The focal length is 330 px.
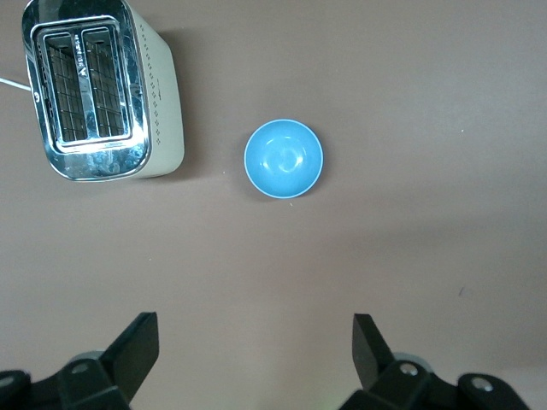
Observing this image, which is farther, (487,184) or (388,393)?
(487,184)

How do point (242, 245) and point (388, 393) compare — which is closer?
point (388, 393)

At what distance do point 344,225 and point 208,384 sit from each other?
1.428 feet

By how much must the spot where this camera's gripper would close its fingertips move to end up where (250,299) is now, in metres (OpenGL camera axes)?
(-0.040, -0.119, -0.496)

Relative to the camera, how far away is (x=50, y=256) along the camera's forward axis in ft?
2.161

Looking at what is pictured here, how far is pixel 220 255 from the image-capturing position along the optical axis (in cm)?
65.0

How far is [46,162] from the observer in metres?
0.633

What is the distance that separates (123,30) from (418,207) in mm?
559

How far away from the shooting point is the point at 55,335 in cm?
68.2

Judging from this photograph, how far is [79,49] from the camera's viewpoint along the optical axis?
44.4 cm

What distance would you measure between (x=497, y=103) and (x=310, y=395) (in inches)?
26.44

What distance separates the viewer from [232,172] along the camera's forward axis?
629 millimetres

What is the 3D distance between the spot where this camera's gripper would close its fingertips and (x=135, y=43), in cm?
43.1

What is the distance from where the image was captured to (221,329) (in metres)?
0.670

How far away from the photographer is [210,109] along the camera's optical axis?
0.614 metres

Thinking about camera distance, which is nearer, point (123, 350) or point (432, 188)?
point (123, 350)

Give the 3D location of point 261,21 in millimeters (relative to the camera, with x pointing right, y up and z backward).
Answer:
(-27, 335, -589)

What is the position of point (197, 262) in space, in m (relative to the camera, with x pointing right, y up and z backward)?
(-0.156, -0.106, -0.653)

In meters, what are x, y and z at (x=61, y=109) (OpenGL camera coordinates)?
(-0.301, 0.139, -0.459)

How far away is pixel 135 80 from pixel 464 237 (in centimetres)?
62.5

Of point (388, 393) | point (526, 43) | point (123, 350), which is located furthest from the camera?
point (526, 43)

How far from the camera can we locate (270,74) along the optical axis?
0.602 m

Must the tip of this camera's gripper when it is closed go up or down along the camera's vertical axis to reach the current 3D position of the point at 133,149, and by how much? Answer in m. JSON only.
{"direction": "up", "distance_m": 0.144}

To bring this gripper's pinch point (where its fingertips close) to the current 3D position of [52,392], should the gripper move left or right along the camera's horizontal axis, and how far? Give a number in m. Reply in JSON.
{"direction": "left", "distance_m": 0.058}

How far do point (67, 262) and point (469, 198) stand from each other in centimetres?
79.4

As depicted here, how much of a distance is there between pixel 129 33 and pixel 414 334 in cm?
71.1

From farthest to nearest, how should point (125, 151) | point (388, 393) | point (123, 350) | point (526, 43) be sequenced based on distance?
point (526, 43) > point (125, 151) > point (123, 350) > point (388, 393)
